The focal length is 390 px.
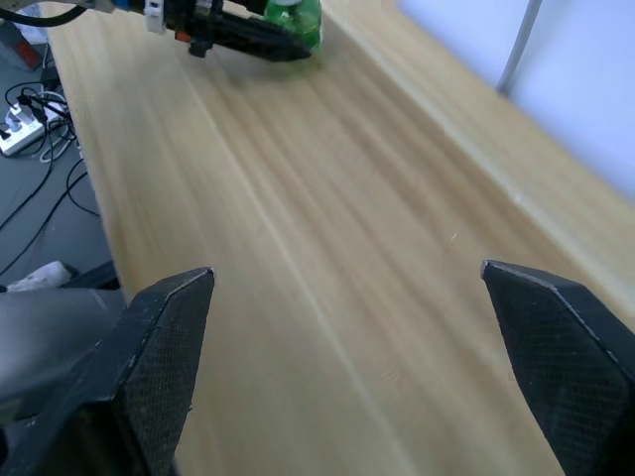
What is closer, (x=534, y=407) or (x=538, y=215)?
(x=534, y=407)

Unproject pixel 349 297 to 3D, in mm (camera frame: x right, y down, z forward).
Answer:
(18, 36, 225)

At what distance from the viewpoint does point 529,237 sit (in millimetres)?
235

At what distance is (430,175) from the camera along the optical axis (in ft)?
0.868

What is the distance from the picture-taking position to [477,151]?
271 millimetres

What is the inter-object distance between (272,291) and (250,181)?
3.40 inches

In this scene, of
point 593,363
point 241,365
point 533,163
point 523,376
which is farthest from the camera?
point 533,163

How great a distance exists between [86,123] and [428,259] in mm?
302

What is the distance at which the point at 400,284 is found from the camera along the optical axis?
0.743 ft

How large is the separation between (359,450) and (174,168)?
0.744ft

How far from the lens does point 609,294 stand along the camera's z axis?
0.214 metres

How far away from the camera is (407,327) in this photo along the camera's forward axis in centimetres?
21.3

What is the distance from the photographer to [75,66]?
0.375 m

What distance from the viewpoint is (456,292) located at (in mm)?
221

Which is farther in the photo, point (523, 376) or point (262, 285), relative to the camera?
point (262, 285)

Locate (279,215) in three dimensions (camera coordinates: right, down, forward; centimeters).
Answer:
(-2.6, -1.3, 25.9)

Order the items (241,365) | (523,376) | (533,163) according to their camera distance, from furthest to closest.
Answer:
(533,163)
(241,365)
(523,376)

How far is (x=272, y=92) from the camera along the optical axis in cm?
32.3

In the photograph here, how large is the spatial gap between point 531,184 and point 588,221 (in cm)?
4.0

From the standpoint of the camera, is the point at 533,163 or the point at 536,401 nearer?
the point at 536,401

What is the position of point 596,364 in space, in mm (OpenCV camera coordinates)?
(45, 21, 63)

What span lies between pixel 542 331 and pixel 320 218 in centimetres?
18.5

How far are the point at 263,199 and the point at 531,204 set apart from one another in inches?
6.86
